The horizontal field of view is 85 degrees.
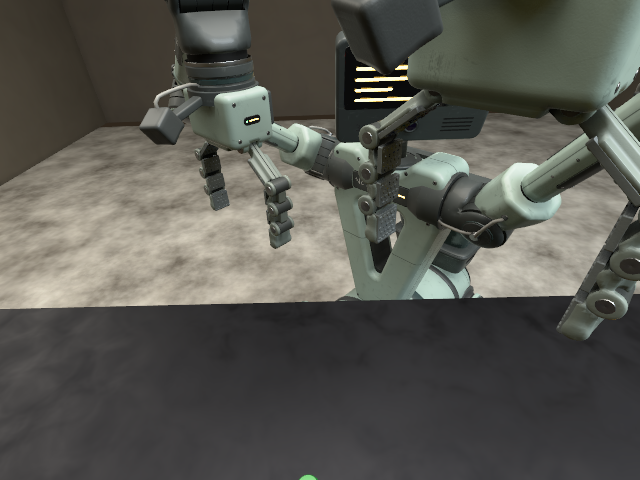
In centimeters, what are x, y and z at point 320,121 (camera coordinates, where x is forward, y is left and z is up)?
(444.7, -0.6, 150.5)

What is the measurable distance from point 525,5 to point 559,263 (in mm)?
2298

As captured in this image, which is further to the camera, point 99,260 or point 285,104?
point 285,104

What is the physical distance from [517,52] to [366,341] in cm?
47.6

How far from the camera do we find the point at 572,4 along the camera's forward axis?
116 millimetres

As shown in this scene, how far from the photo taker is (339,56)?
1.675 ft

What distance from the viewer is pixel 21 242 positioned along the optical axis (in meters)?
2.393

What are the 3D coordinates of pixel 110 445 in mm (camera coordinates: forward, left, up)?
(434, 260, -255)

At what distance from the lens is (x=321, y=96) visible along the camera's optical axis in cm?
455.2

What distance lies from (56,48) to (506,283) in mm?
4997

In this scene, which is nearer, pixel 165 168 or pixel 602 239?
pixel 602 239

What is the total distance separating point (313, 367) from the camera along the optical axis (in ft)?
1.688

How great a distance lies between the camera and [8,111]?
327.2 cm

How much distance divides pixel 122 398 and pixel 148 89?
496.1 centimetres

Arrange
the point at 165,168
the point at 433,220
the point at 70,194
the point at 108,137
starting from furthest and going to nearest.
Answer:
the point at 108,137 → the point at 165,168 → the point at 70,194 → the point at 433,220

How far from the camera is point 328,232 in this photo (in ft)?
7.732

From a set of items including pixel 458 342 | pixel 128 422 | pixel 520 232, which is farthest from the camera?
pixel 520 232

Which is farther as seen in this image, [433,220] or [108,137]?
[108,137]

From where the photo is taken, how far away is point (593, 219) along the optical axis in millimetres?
2370

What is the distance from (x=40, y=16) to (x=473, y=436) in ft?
17.039

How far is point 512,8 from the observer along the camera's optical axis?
0.421 ft

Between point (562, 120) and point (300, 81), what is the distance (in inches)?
186.87

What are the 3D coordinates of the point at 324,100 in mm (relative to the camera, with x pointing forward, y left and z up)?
(4580, -59, 1825)
